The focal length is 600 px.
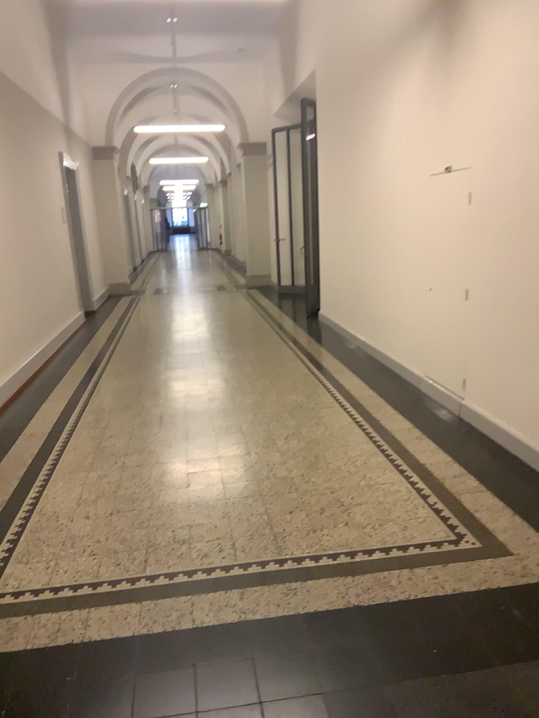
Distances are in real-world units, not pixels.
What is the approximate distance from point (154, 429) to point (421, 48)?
3.52 m

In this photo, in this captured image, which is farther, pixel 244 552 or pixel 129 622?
pixel 244 552

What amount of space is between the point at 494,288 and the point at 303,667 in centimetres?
265

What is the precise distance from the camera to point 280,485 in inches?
133

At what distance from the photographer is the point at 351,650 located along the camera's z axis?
2064mm

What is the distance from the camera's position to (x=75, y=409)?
4801 mm

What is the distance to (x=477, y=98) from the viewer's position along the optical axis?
381 centimetres

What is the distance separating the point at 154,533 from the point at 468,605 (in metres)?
1.47

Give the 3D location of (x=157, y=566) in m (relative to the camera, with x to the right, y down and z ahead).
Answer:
(-0.49, 0.95, 2.62)

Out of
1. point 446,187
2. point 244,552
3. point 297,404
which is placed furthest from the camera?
point 297,404

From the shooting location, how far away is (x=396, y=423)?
4238 mm

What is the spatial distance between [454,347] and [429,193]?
4.03ft

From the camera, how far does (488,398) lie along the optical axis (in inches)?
155

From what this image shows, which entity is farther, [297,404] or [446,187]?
[297,404]

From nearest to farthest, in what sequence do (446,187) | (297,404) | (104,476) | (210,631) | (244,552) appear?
(210,631) < (244,552) < (104,476) < (446,187) < (297,404)

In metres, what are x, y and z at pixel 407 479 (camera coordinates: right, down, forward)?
(0.78, 0.73, 3.37)

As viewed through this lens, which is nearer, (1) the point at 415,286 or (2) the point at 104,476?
(2) the point at 104,476

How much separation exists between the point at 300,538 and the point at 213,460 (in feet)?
3.53

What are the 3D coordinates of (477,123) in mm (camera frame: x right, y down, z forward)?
(1342, -1464, 3832)

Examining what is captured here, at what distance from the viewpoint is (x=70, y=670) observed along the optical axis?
2.02m

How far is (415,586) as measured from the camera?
94.6 inches

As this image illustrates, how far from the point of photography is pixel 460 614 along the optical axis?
2227 mm

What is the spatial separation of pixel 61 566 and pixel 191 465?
3.74 feet
